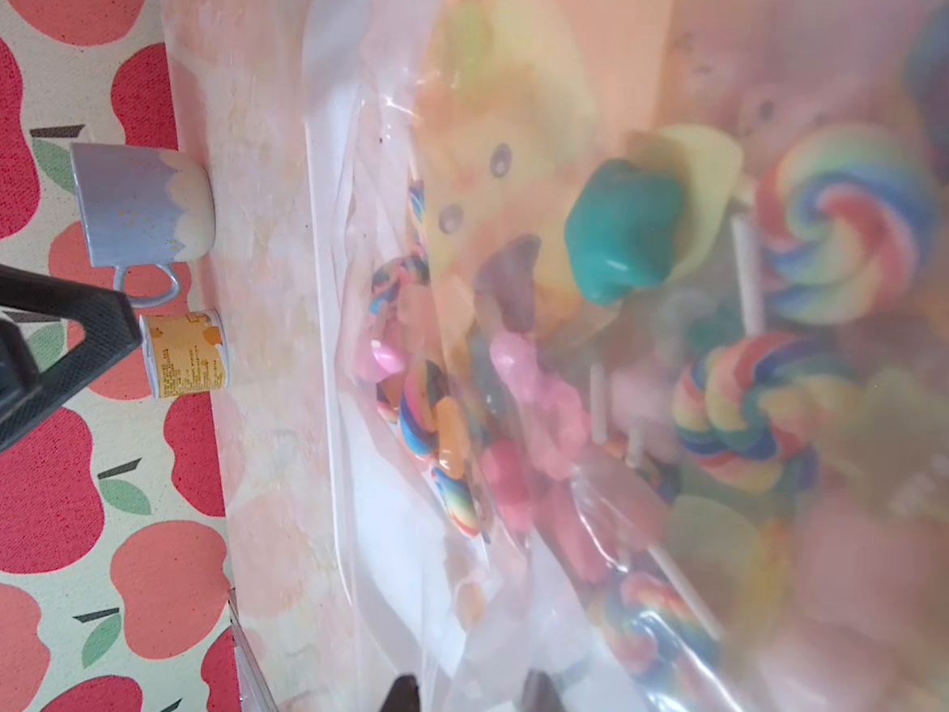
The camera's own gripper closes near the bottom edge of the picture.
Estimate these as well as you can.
Along the approach direction, how far is the ziploc bag at [792, 283] past the fingertips?

22 millimeters

The gripper needs to line up with the ziploc bag at [792, 283]; what side-to-side move does that take?
a: 51 millimeters to the right
b: 51 millimeters to the left

a: 51 millimeters to the right

